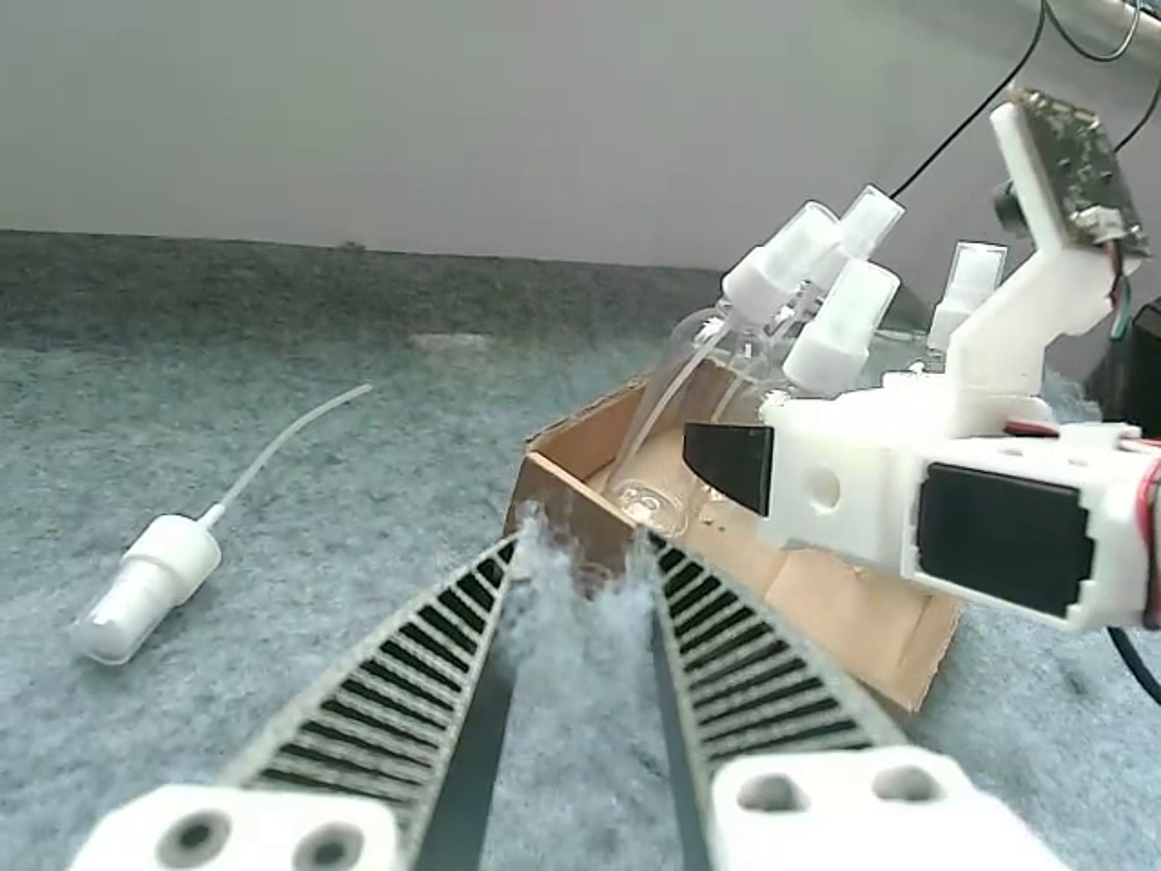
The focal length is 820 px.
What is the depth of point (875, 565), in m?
0.185
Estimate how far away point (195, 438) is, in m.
0.312
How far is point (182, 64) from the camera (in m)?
0.382
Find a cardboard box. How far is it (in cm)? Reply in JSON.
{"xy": [889, 634], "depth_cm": 34.2}
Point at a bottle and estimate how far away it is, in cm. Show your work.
Location: (715, 352)
Endpoints: (674, 333), (763, 382)
Apparent span = sqrt((763 - 674)^2 + (382 - 333)^2) = 102 px
Physical span: about 3.9 cm
Depth = focal length * physical span / apparent span = 820 * 3.9 / 102 = 31.4 cm
